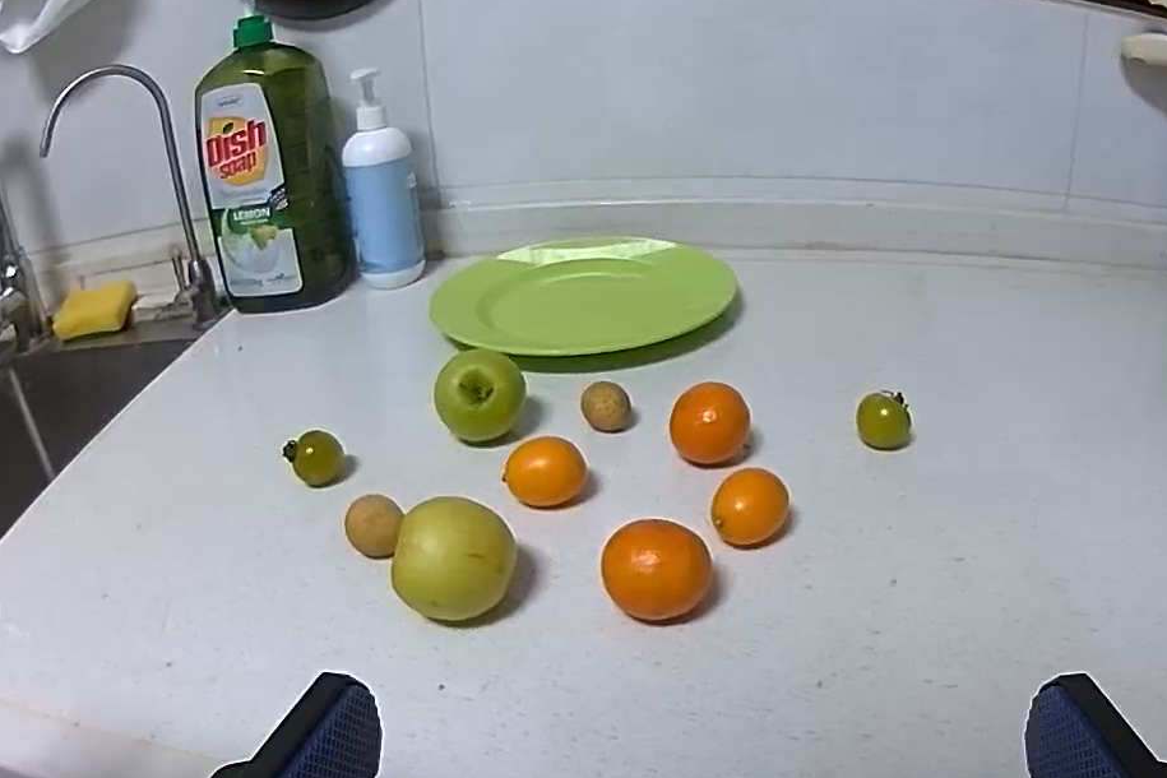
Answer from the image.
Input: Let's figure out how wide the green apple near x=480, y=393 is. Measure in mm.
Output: 50 millimeters.
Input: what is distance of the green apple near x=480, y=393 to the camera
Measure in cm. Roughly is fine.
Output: 40 centimeters.
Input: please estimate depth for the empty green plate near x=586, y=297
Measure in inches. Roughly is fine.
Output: 23 inches.
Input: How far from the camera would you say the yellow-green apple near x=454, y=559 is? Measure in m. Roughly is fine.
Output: 0.28 meters.
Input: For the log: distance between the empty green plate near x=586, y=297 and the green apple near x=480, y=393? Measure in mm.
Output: 203 millimeters.
